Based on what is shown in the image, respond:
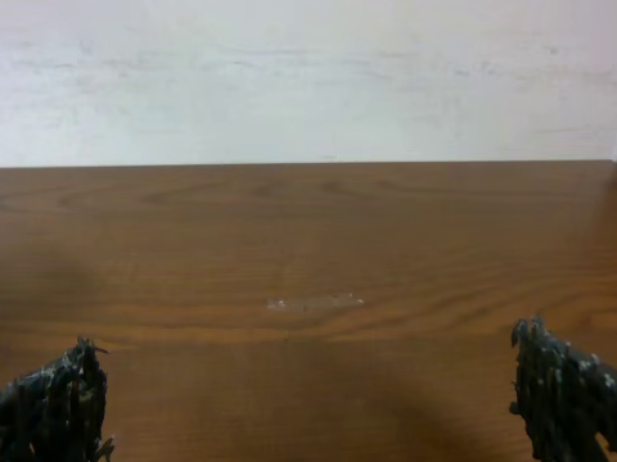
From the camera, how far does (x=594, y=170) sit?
630 mm

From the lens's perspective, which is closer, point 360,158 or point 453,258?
point 453,258

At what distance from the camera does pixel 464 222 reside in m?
0.489

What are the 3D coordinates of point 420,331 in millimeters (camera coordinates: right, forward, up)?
(90, 336, -81)

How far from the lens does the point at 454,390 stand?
0.950ft

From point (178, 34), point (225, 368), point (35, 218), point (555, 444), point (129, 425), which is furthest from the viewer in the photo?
point (178, 34)

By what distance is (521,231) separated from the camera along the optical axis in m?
0.476

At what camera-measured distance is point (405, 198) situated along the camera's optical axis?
1.758ft

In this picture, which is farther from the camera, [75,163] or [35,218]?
[75,163]

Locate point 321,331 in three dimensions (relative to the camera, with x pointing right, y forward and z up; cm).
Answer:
(1.1, 33.4, -8.1)

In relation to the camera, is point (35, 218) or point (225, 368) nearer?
point (225, 368)

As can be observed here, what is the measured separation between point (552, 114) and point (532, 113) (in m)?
0.031

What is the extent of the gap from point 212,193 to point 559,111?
52.1 centimetres

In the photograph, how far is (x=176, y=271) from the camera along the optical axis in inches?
15.48

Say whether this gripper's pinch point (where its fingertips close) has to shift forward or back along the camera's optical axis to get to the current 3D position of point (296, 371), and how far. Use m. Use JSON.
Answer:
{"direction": "forward", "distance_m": 0.205}

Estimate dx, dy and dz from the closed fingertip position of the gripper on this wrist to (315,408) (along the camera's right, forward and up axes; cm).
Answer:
(0.7, 17.9, -8.2)

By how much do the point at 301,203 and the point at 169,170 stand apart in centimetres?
21.0

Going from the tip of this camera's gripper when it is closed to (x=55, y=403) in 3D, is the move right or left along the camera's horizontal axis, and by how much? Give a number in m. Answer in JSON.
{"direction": "left", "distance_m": 0.046}

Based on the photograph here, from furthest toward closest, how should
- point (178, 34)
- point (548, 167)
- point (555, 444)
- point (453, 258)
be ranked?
point (548, 167) → point (178, 34) → point (453, 258) → point (555, 444)

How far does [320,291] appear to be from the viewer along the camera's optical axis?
374 mm

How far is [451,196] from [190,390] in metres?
0.403

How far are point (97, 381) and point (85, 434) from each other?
0.036 feet

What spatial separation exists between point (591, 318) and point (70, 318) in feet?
1.430

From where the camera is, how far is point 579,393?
73mm

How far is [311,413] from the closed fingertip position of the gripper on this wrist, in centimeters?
19.5

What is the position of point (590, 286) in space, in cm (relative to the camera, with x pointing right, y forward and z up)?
(26.4, 39.3, -5.2)

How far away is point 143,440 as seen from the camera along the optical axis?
251mm
